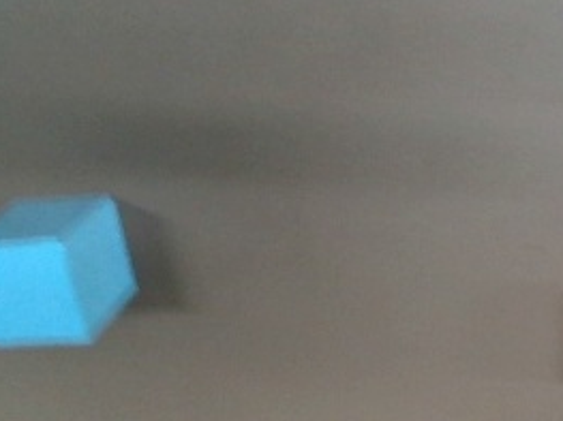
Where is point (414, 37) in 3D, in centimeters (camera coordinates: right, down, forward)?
(6.8, -8.9, 41.9)

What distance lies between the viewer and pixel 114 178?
1.630 ft

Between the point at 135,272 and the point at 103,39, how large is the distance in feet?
0.458

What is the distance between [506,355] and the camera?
47.7cm

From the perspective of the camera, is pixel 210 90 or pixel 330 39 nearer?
pixel 330 39

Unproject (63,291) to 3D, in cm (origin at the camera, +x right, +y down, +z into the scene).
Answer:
(-10.7, 4.1, 44.5)

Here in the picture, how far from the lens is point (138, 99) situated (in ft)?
1.552

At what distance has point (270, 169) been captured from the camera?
0.470m

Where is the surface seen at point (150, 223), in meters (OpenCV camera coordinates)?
(-0.073, 0.007, 0.502)

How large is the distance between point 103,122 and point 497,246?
230 mm

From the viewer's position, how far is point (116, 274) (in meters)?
0.492

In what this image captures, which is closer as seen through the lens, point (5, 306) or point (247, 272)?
point (5, 306)

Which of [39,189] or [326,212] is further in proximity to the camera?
[39,189]

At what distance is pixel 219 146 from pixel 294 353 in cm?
13.6

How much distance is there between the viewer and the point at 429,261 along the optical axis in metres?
0.466

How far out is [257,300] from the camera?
0.505 m

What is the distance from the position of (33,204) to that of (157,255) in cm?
7.5

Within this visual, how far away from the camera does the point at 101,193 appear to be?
50.3 centimetres

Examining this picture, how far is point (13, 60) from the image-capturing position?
0.482m

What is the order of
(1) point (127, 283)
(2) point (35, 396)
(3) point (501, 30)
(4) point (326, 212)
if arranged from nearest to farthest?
(3) point (501, 30)
(4) point (326, 212)
(1) point (127, 283)
(2) point (35, 396)

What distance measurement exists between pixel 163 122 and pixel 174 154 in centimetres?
1.9

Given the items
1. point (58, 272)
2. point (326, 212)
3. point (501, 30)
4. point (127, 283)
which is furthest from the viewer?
point (127, 283)

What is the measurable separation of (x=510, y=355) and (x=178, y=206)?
0.212 m
